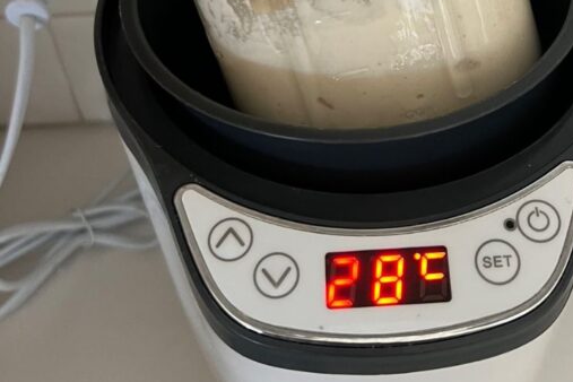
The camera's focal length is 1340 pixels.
1. Tell me the distance from the camera to the sourdough starter near (373, 24). In centimetres, please.
34.0
2. The black plastic rim near (363, 136) is how far from the camera, in centimetres?
31.9
3. What is the distance between the sourdough starter near (373, 24) and the black plastic rim near (363, 136), measured point to point, in centimetres?
3.4
4. Where along the depth axis is the spot at pixel (523, 295), counting from the camera, in centimetres?
31.9
5. quick q: the spot at pixel (359, 156) under 20 centimeters from the cam?
No.
6. Would you say the spot at pixel (5, 205) is behind the spot at pixel (260, 226), depth-wise, from the camera's view?
Yes.
7. Give the 3D distance separating the spot at pixel (260, 226) and the spot at pixel (5, 205). In centimetres, please.
21.4
8. Please compute the straight-line distance between the spot at pixel (523, 295) and the spot at pixel (359, 156). In centimetres, please.
5.1
